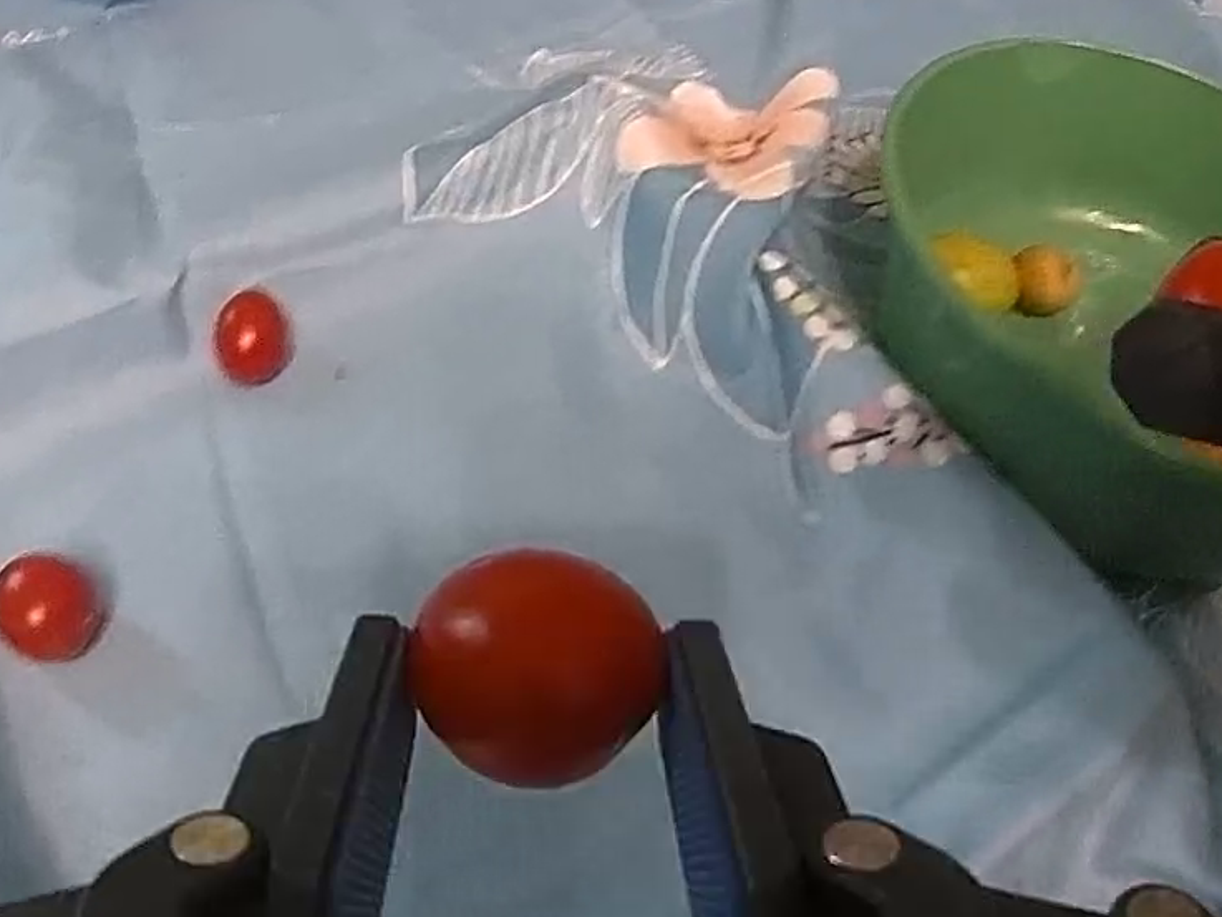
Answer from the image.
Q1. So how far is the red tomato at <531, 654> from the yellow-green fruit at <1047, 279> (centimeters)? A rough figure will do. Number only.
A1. 29

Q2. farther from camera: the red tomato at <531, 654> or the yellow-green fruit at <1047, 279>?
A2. yellow-green fruit

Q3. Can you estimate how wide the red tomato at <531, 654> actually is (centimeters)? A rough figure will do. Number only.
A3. 3

